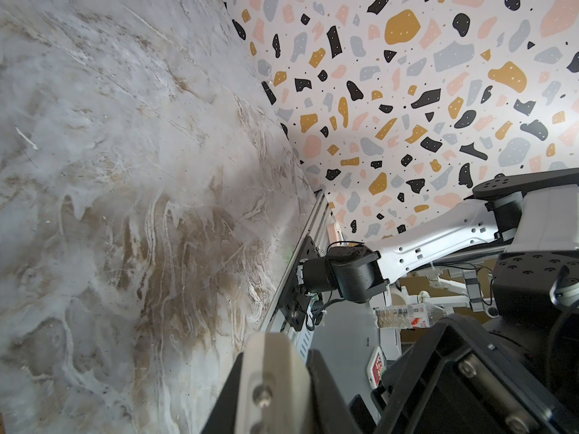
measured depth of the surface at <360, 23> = 55.2 cm.
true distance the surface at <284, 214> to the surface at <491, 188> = 34.3 cm.
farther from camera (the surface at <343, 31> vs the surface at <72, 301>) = The surface at <343, 31>.
